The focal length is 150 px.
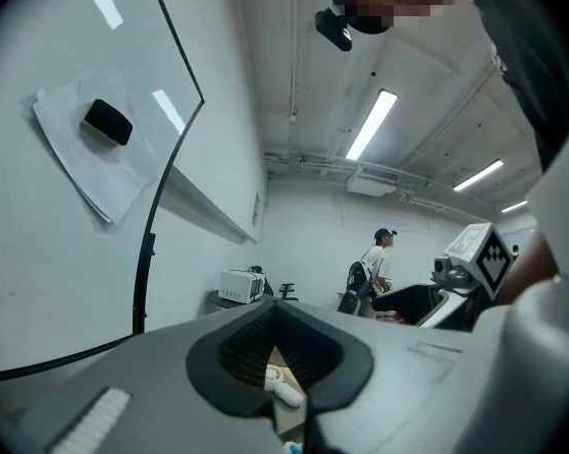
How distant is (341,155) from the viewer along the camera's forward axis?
2.822 metres

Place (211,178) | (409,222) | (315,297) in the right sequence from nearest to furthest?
(211,178) < (315,297) < (409,222)

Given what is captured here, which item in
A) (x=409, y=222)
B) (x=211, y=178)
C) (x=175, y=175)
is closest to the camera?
(x=175, y=175)

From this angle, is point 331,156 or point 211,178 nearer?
point 211,178

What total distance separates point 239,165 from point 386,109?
72.52 inches

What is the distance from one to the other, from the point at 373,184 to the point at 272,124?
233.5 centimetres

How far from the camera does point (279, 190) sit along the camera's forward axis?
3479mm

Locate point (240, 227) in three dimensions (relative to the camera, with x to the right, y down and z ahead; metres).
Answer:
(-0.536, 0.005, 1.809)

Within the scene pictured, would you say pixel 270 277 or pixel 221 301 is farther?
pixel 270 277

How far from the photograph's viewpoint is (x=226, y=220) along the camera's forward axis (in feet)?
5.039

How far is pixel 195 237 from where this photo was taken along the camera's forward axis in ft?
3.671

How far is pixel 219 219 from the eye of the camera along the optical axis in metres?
1.514

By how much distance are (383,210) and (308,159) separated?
222.8cm

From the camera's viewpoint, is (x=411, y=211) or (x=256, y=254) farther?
(x=411, y=211)

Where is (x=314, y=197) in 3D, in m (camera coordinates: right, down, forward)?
(0.689, -0.666, 3.451)

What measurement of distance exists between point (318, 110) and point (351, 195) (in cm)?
209.6

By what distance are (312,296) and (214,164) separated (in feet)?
9.433

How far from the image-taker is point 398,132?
7.034 ft

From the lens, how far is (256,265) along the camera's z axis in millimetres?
3012

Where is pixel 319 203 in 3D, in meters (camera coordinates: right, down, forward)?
(0.799, -0.545, 3.422)

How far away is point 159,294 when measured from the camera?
0.715m

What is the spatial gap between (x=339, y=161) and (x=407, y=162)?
155.3 cm

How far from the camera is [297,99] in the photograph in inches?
73.74
